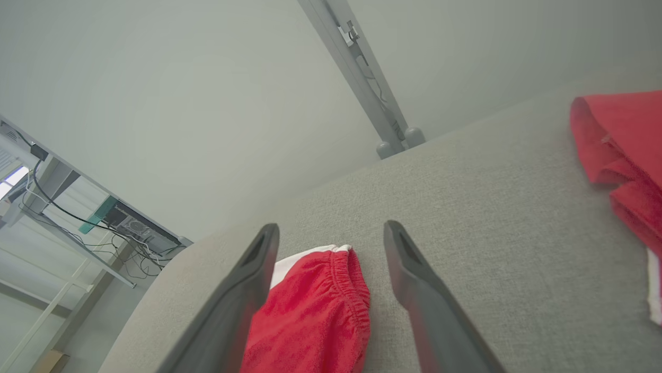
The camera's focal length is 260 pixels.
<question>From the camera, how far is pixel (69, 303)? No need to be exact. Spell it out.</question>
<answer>one hundred forty-nine centimetres</answer>
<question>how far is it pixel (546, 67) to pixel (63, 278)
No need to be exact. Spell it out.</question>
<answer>two hundred forty-one centimetres</answer>
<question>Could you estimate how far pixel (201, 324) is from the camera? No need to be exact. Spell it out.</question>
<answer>six centimetres</answer>
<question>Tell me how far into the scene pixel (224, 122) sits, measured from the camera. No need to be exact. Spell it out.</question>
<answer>sixty-five centimetres</answer>
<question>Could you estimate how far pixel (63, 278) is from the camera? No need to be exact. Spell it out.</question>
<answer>one hundred forty-nine centimetres</answer>
